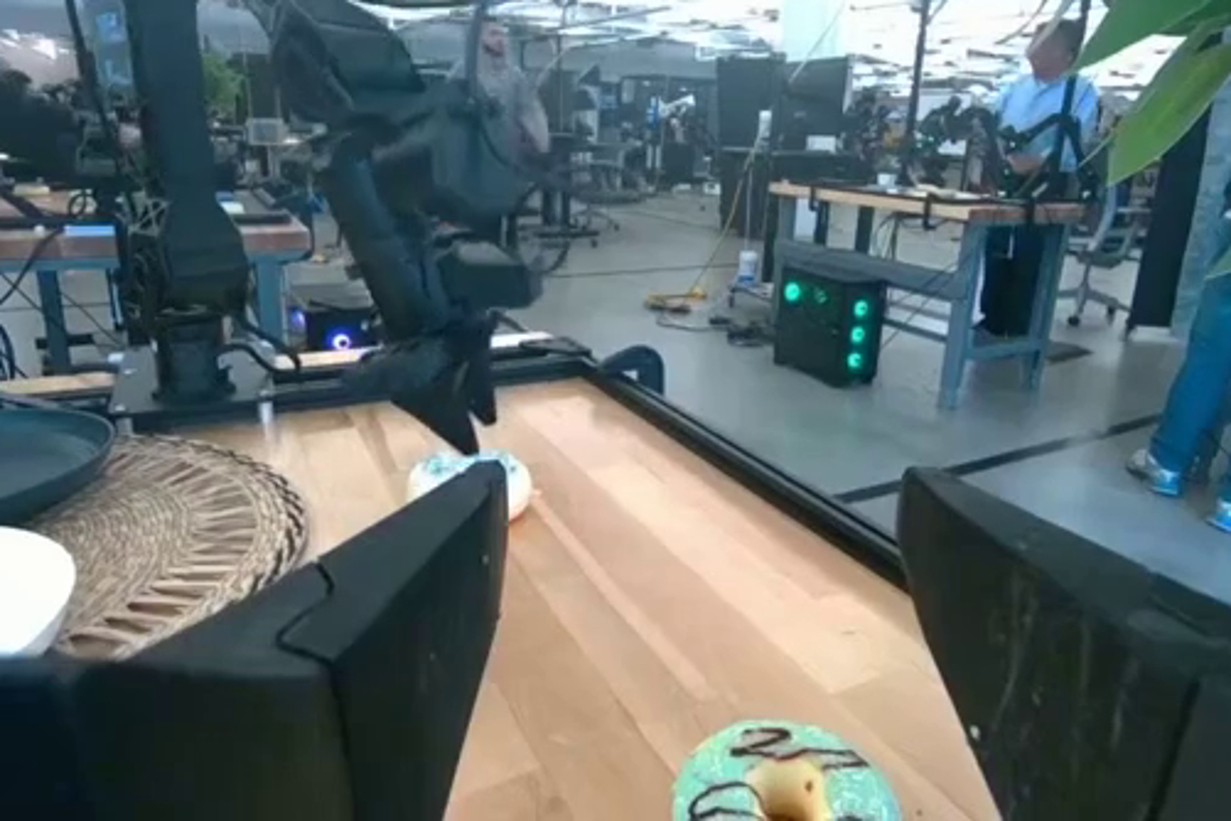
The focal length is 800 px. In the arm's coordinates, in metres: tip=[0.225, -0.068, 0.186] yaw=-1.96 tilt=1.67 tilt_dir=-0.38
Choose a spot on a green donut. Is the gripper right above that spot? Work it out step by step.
Green donut: pixel (770, 760)
Where the gripper would land: below the image
Error right in the image: about 0.049 m
Error up in the image: about 0.153 m
Image right, in the arm's axes = (cos(yaw), sin(yaw)) = (cos(-1.96), sin(-1.96)) = (-0.379, -0.925)
Image up, in the arm's axes = (-sin(yaw), cos(yaw)) = (0.925, -0.379)
Move = error right * image right + error up * image up = 0.049 * (-0.379, -0.925) + 0.153 * (0.925, -0.379) = (0.123, -0.103) m
Goal = tip + move = (0.225, -0.068) + (0.123, -0.103) = (0.348, -0.171) m
Length of the move = sqrt(0.123^2 + (-0.103)^2) = 0.160 m
Lined up (within 0.02 m)? 0.160 >= 0.02, so no
